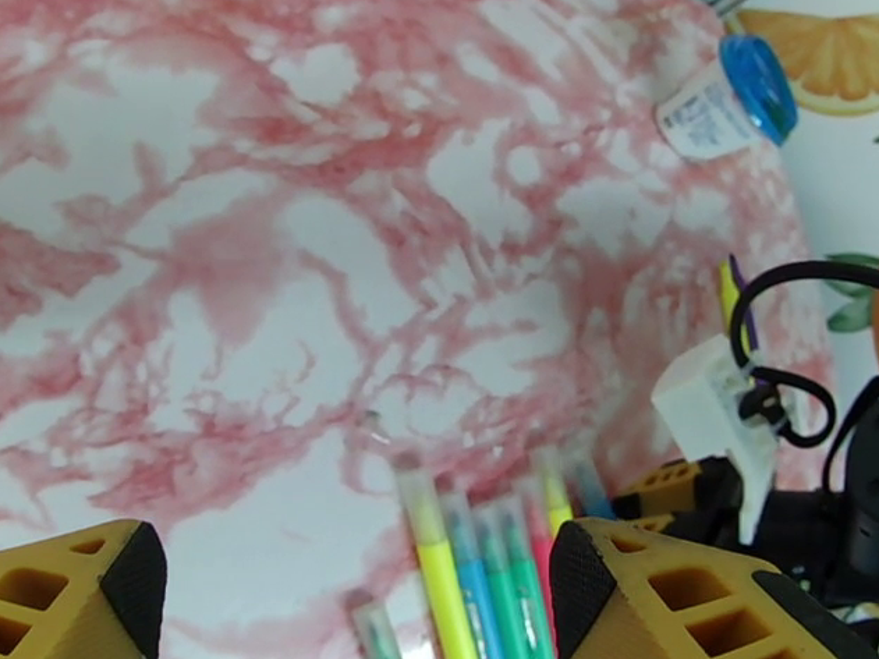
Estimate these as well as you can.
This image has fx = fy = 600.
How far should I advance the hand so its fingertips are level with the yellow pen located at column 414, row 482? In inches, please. About 4.9 in.
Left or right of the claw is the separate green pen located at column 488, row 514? Right.
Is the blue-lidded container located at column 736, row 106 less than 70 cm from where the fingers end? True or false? True.
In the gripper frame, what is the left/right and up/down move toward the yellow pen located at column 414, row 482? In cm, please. Right 2.4 cm, then down 12.1 cm.
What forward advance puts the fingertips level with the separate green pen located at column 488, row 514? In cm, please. About 11.8 cm.
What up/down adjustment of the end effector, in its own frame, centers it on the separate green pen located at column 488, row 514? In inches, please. Down 5.6 in.
